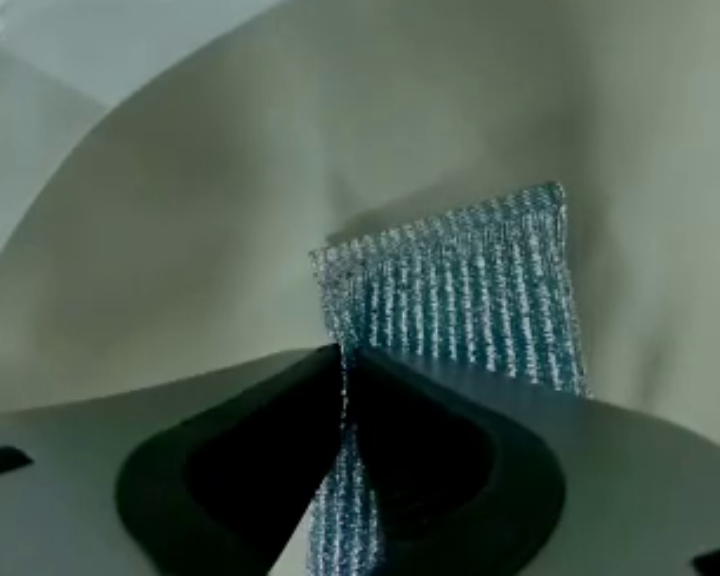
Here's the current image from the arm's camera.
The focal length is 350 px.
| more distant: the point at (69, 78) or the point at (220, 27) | The point at (69, 78). |
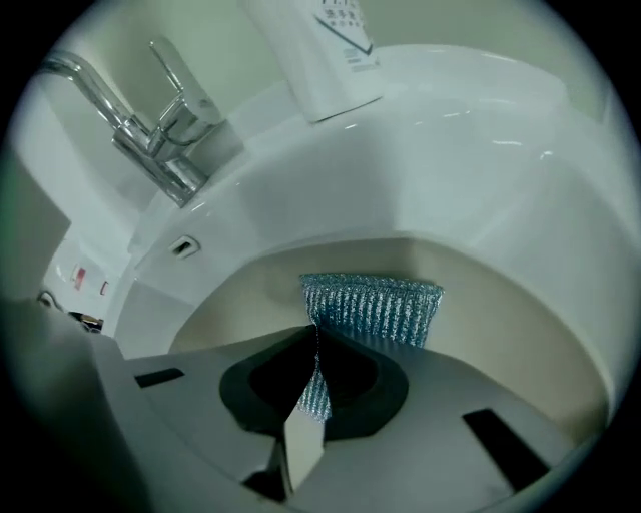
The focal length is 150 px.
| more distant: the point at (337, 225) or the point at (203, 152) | The point at (203, 152). |
